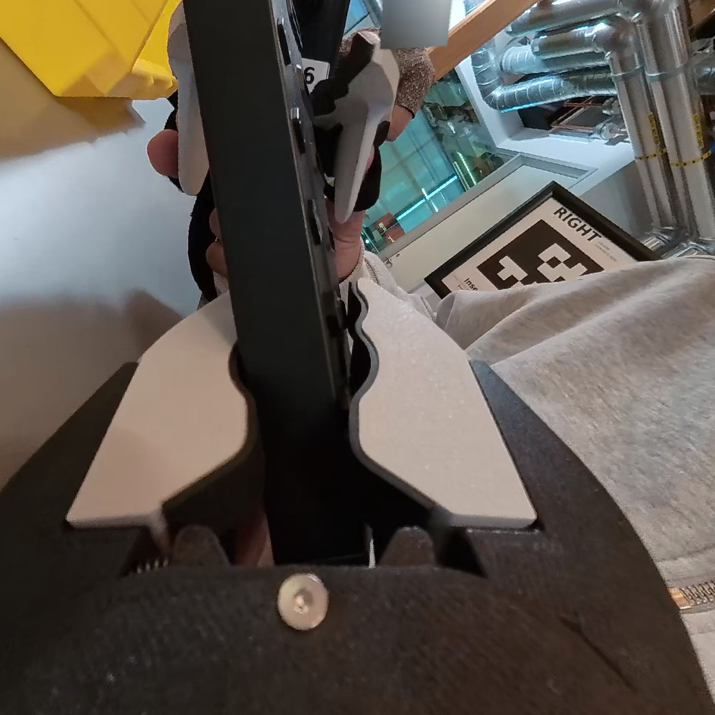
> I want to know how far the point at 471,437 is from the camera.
approx. 8 centimetres
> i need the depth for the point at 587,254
approx. 80 centimetres
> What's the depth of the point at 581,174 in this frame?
approx. 321 centimetres
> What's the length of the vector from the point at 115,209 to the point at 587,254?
approx. 80 centimetres
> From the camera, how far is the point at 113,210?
approx. 22 centimetres
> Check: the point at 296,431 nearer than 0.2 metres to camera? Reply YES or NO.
YES
